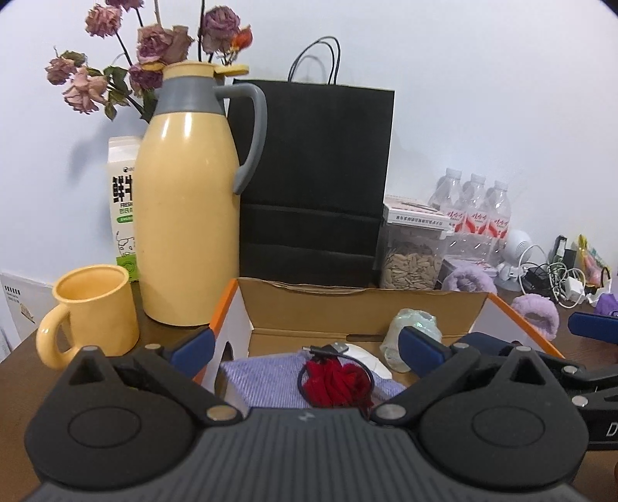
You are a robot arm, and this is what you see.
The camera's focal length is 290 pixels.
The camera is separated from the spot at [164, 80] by 26cm.
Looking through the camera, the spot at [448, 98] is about 47cm away.
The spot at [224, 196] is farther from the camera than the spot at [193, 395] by 24cm.
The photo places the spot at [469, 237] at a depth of 52cm.
